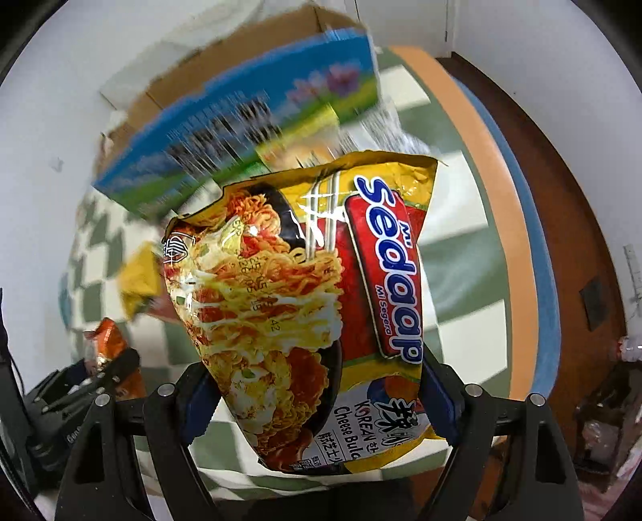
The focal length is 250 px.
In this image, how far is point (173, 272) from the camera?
0.081 meters

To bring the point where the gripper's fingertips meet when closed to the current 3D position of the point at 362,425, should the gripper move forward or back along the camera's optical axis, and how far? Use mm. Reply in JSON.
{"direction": "back", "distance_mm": 43}

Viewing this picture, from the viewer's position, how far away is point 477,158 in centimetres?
16.0

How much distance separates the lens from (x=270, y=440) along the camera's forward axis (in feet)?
0.277

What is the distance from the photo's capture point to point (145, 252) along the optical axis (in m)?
0.227

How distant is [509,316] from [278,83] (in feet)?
0.818

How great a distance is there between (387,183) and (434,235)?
97mm

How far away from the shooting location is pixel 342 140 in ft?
0.604

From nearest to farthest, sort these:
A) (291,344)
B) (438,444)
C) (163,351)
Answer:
(291,344)
(438,444)
(163,351)

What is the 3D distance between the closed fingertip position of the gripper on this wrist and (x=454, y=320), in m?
0.096

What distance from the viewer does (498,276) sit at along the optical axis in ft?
0.482

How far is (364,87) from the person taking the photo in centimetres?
16.3

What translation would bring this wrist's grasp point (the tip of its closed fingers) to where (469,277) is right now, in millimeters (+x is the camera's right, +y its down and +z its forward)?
(106, -33, 22)

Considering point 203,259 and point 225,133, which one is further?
point 225,133

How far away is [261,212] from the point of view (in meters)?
0.079

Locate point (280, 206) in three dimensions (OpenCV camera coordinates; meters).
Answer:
(-0.012, -0.021, 0.079)

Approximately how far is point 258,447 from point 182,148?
23.1 cm

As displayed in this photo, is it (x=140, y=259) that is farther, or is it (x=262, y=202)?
(x=140, y=259)

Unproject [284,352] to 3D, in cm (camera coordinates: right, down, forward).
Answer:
(-1.1, 2.7, 7.9)

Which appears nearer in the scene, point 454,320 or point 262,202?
point 262,202

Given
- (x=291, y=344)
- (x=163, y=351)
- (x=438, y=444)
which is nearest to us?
(x=291, y=344)

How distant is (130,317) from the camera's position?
0.761 ft

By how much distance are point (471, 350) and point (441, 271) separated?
2.47 inches

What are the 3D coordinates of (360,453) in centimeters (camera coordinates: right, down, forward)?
(2.0, 8.5, 9.1)

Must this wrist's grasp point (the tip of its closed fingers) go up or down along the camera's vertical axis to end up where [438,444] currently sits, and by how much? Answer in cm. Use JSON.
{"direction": "down", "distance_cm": 10.6}

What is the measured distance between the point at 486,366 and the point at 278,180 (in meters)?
0.184

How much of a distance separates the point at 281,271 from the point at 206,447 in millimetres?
233
